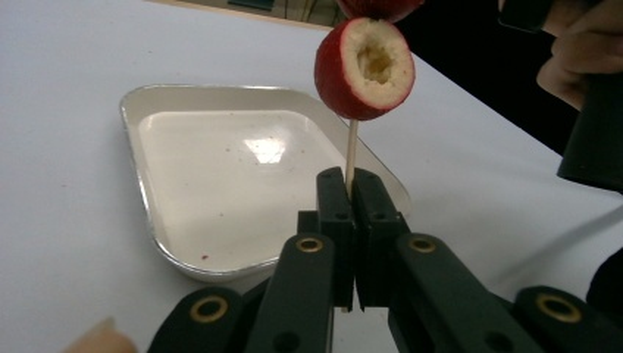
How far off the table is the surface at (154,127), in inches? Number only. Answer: 0.0
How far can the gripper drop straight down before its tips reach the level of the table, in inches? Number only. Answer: 2.4
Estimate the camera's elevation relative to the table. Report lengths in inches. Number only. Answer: 5.3
